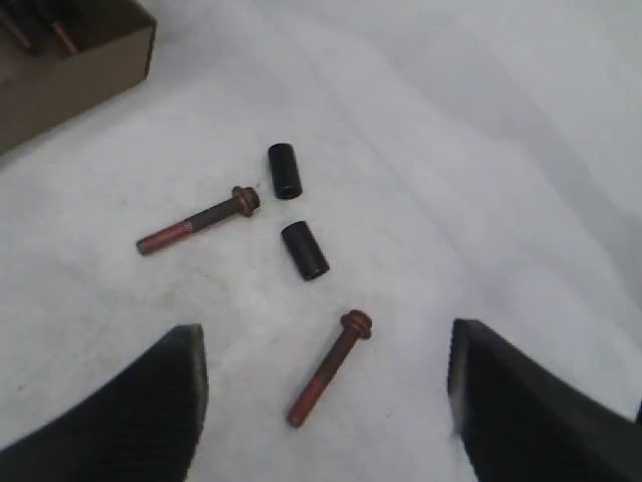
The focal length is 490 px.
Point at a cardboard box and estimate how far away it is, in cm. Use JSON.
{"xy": [47, 87], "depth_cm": 24.2}
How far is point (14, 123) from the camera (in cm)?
24.4
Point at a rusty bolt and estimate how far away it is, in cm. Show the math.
Pixel: (244, 201)
Edge pixels: (139, 240), (257, 196)
Apparent size = sqrt((257 - 139)**2 + (240 - 196)**2) = 126 px
Physical size ~ 6.8 cm
Distance = focal length * physical size / apparent size = 490 * 6.8 / 126 = 26.4 cm
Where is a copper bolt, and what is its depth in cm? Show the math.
Pixel: (357, 323)
Edge pixels: (287, 415), (366, 314)
Apparent size = sqrt((366 - 287)**2 + (415 - 314)**2) = 128 px
Physical size ~ 6.7 cm
Distance = focal length * physical size / apparent size = 490 * 6.7 / 128 = 25.6 cm
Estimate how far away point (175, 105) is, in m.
0.305
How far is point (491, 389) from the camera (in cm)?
9.4
